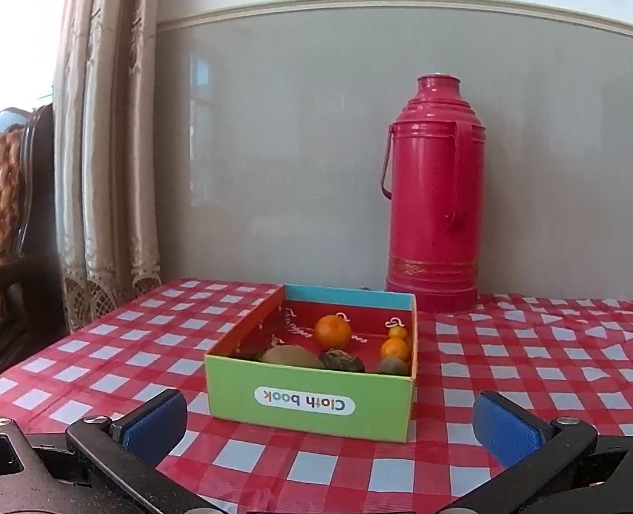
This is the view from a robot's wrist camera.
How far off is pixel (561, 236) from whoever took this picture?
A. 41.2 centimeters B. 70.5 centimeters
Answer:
B. 70.5 centimeters
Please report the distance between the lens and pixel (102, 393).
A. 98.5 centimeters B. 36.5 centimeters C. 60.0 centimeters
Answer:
B. 36.5 centimeters
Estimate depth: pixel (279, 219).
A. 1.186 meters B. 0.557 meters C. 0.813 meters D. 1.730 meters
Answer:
C. 0.813 meters
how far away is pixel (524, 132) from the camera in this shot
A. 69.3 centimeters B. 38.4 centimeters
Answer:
A. 69.3 centimeters
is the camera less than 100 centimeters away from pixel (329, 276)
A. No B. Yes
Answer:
B. Yes
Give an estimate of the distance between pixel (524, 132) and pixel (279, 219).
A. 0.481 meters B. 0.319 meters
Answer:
A. 0.481 meters
